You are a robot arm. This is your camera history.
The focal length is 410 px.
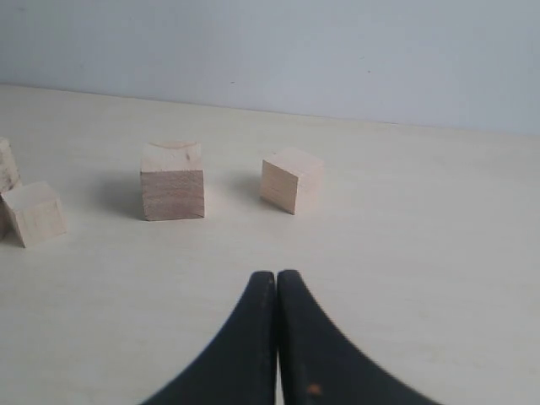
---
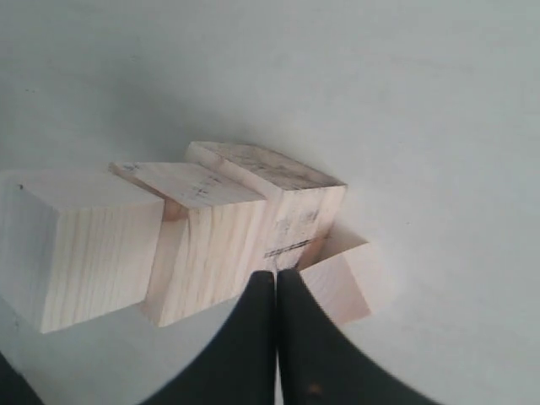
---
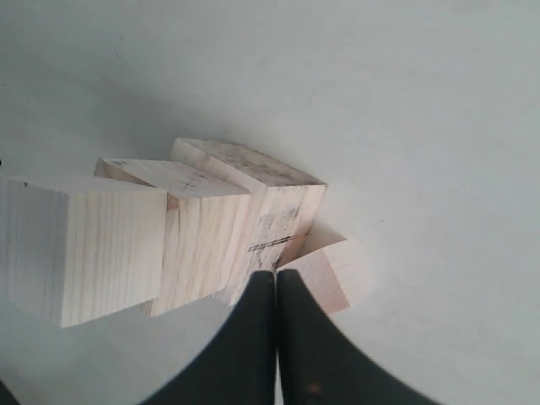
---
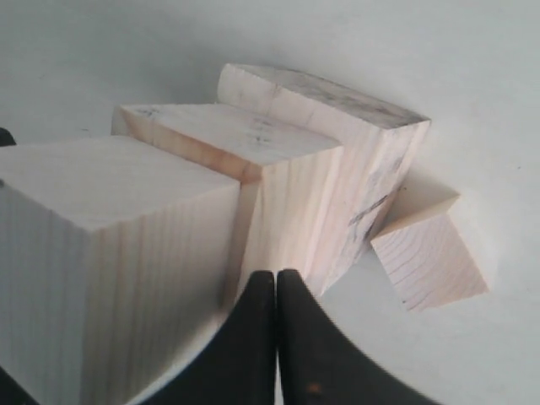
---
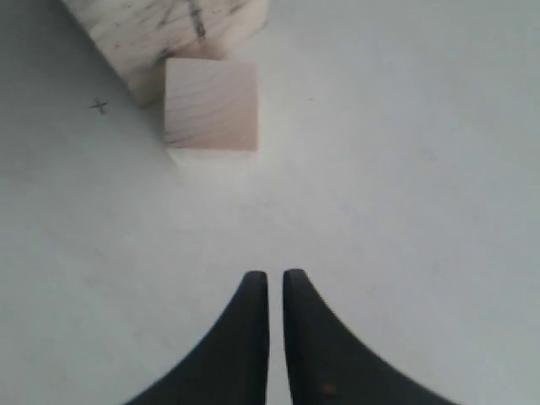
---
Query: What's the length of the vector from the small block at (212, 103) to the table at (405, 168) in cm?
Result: About 10.6 centimeters
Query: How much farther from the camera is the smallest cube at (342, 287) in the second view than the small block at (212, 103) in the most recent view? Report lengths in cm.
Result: 7.3 centimeters
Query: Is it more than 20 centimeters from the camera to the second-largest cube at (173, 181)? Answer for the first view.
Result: Yes
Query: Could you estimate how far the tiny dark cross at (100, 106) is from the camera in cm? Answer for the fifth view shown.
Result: About 20.8 centimeters
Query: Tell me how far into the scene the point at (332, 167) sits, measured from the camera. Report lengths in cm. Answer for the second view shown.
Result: About 28.8 centimeters
